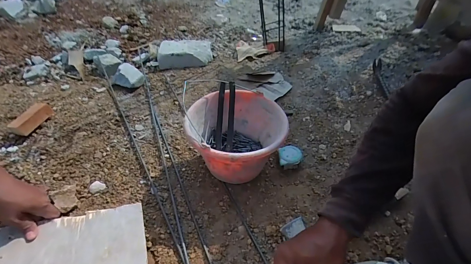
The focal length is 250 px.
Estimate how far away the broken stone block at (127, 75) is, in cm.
99.5
